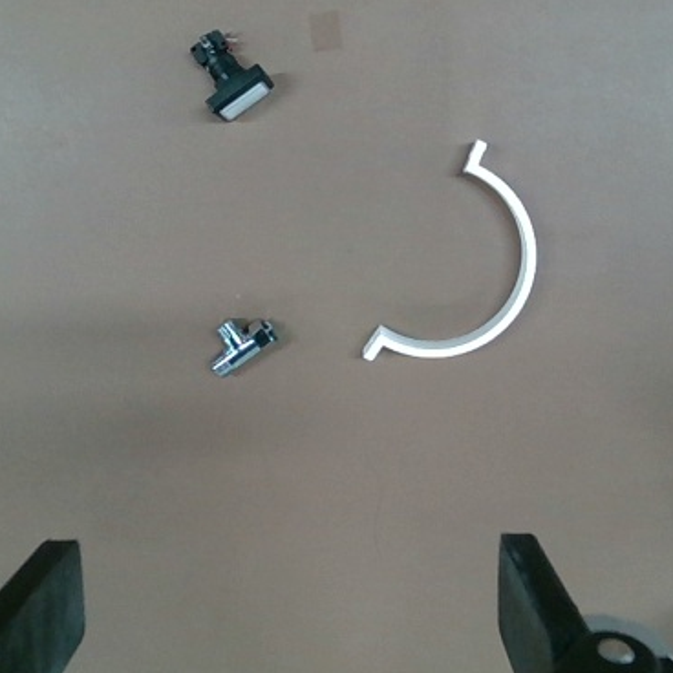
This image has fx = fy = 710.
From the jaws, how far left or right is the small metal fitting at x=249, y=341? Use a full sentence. The side offset from the fingertips to the small metal fitting at x=249, y=341 works out to 63 mm left.
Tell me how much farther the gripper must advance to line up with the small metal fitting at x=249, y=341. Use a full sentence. The approach depth from the fingertips to the small metal fitting at x=249, y=341 is about 413 mm.
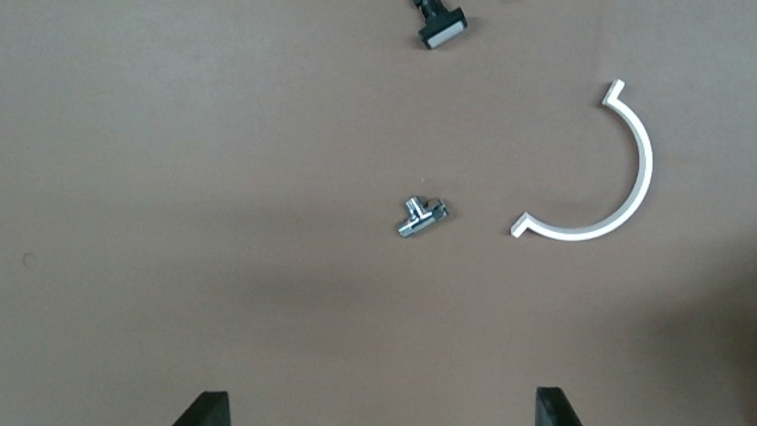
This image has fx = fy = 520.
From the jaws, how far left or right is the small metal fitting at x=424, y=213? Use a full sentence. The side offset from the fingertips to the small metal fitting at x=424, y=213 works out to 16 mm right.
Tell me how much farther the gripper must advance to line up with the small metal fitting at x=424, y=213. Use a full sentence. The approach depth from the fingertips to the small metal fitting at x=424, y=213 is about 412 mm.
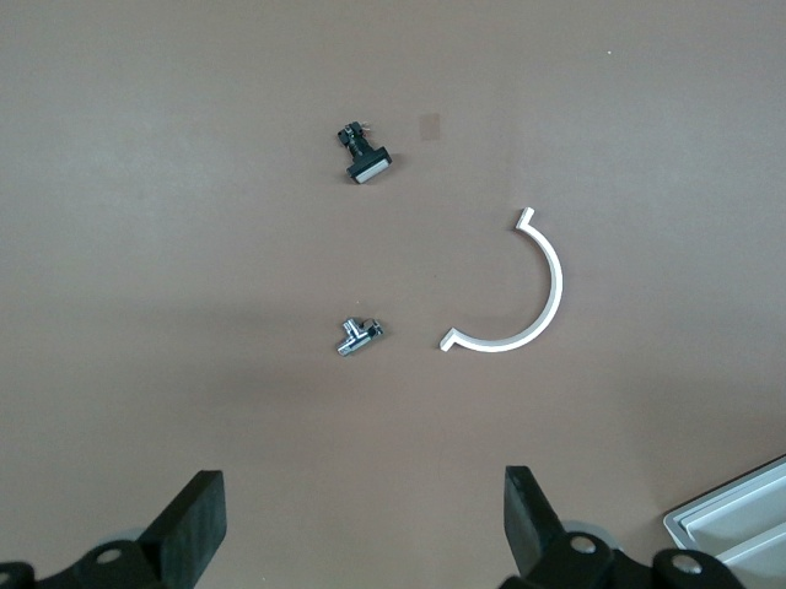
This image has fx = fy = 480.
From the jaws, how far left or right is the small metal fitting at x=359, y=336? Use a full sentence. The side offset from the fingertips to the small metal fitting at x=359, y=336 works out to 36 mm left.
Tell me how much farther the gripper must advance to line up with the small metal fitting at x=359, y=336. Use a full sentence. The approach depth from the fingertips to the small metal fitting at x=359, y=336 is about 409 mm.
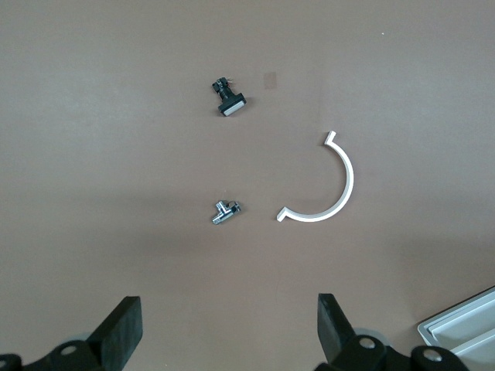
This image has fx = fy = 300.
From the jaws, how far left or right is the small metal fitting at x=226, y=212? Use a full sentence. The side offset from the fingertips to the small metal fitting at x=226, y=212 works out to 36 mm left.
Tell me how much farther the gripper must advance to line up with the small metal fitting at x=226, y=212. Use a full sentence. The approach depth from the fingertips to the small metal fitting at x=226, y=212 is about 410 mm.
